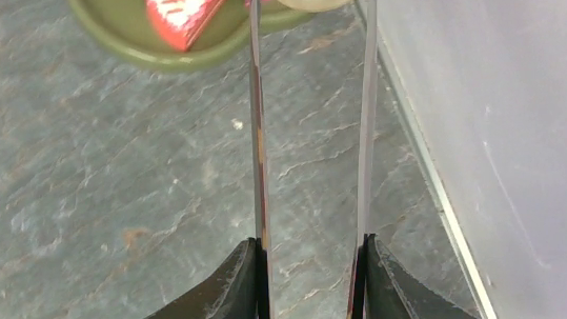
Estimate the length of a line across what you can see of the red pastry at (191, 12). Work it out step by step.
True size ≈ 5.5 cm
Endpoints: (148, 16), (217, 11)
Apparent size = √((217 - 148)² + (16 - 11)²) = 69 px
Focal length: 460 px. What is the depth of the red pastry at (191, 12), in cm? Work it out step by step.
Depth = focal length × true size / apparent size = 460 × 5.5 / 69 = 36.7 cm
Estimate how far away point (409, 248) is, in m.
0.413
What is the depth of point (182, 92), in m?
0.382
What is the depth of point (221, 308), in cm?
8.9
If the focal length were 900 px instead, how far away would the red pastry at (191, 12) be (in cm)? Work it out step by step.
Depth = focal length × true size / apparent size = 900 × 5.5 / 69 = 71.7 cm
